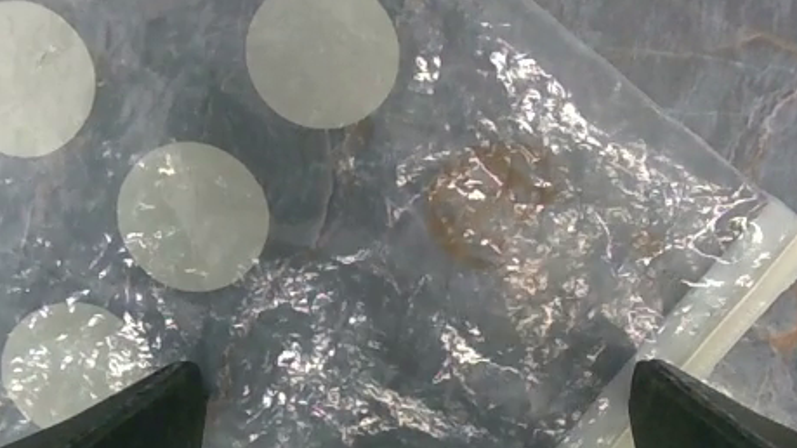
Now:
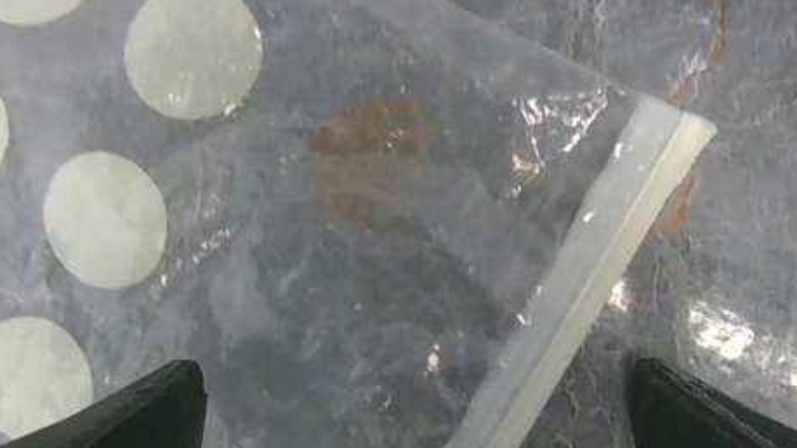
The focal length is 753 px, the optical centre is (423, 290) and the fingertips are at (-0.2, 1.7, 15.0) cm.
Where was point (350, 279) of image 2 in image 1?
[450, 318]
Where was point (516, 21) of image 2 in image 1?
[687, 113]
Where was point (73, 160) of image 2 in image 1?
[167, 146]
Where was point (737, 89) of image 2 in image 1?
out of view
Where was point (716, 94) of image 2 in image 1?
out of view
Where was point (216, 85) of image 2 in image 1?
[347, 98]
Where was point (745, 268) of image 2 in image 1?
out of view
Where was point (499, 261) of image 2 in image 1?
[604, 327]
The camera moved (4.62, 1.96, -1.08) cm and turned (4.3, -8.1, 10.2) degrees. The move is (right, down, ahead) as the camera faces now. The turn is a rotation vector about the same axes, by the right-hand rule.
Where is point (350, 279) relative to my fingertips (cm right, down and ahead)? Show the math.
Same point in image 1: (450, 318)
Lens distortion: small
Corrected for the turn = (450, 318) rotated by (-4.3, 8.1, -10.2) degrees = (568, 361)
Disparity in x = 568 - 350 = 218 px
Pixels from centre = 568 - 423 = 145 px
Depth = (focal length * move right - pixels from centre * move ahead) / disparity = (753 * 4.62 - 145 * (-1.08)) / 218 = (3478.86 - (-156.6)) / 218 = 3635.46 / 218 = 16.7 cm
Right of the camera = (x - centre x) * depth / focal length = (350 - 423) * 16.7 / 753 = -1.6 cm
Down from the camera = (y - centre y) * depth / focal length = (279 - 290) * 16.7 / 753 = -0.2 cm
From the fingertips = (right, down, depth) - fingertips = (-1.6, -0.2, 16.7) - (-0.2, 1.7, 15.0) = (-1.4, -1.9, 1.7) cm
Between the fingers? no
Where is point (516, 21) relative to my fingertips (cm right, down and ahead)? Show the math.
Same point in image 1: (687, 113)
Lens distortion: small
Corrected for the turn = (687, 113) rotated by (-4.3, 8.1, -10.2) degrees = (774, 108)
Disparity in x = 774 - 516 = 258 px
Pixels from centre = 774 - 423 = 351 px
Depth = (focal length * move right - pixels from centre * move ahead) / disparity = (753 * 4.62 - 351 * (-1.08)) / 258 = (3478.86 - (-379.08)) / 258 = 3857.94 / 258 = 15.0 cm
Right of the camera = (x - centre x) * depth / focal length = (516 - 423) * 15.0 / 753 = 1.9 cm
Down from the camera = (y - centre y) * depth / focal length = (21 - 290) * 15.0 / 753 = -5.4 cm
From the fingertips = (right, down, depth) - fingertips = (1.9, -5.4, 15.0) - (-0.2, 1.7, 15.0) = (2.1, -7.1, 0.0) cm
Between the fingers? no
